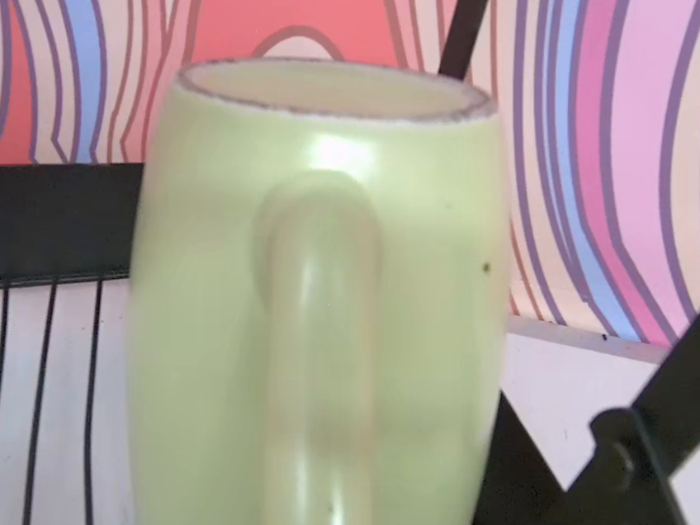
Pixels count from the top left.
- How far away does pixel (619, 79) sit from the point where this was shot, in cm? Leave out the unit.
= 25.9
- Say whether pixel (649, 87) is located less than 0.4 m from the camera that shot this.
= Yes.
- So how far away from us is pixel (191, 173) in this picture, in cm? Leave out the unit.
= 8.2
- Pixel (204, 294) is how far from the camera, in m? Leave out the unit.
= 0.083
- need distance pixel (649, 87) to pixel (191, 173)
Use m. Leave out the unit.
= 0.243
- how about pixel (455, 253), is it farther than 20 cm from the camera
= No.
